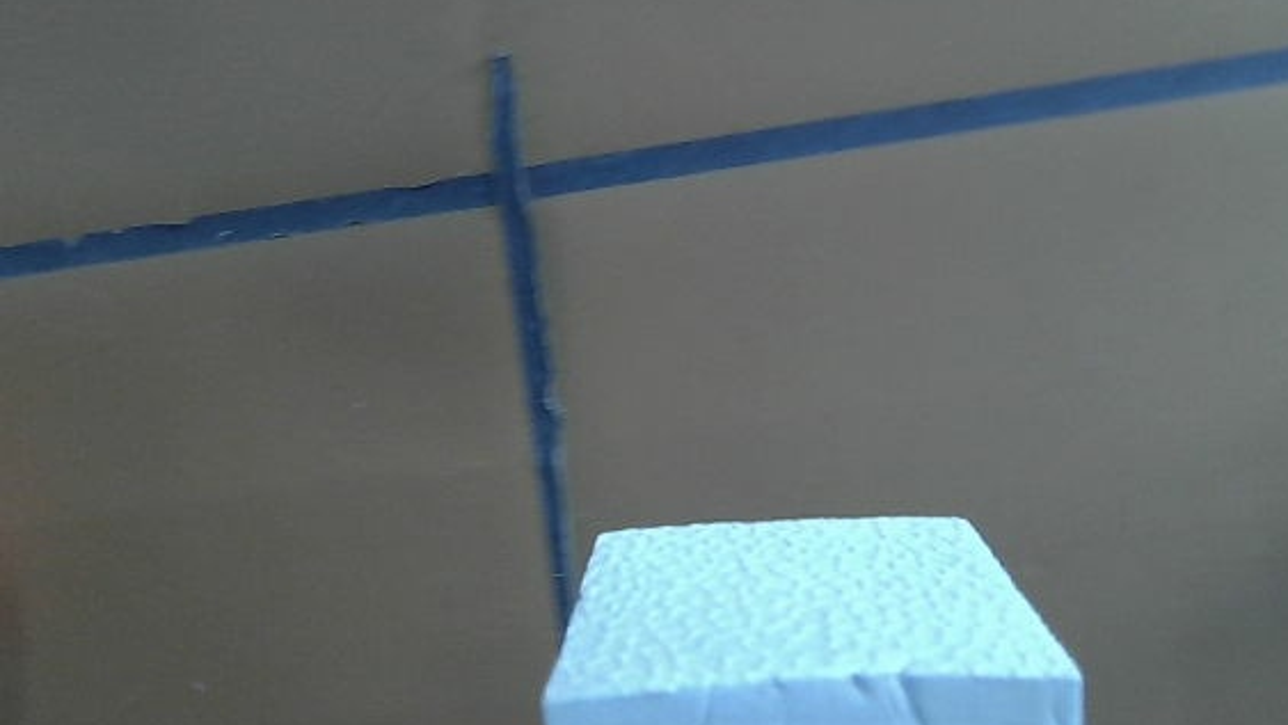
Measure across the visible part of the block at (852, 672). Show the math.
Real size ≈ 4.9 cm
Edge pixels: (554, 672), (1078, 672)
Apparent size = 1078 - 554 = 524 px
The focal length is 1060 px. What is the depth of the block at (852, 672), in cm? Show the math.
Distance = focal length × real size / apparent size = 1060 × 4.9 / 524 = 9.9 cm
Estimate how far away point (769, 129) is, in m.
0.319
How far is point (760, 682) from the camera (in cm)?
9.8
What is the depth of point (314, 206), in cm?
32.2
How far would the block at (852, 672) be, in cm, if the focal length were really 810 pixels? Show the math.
Distance = focal length × real size / apparent size = 810 × 4.9 / 524 = 7.6 cm
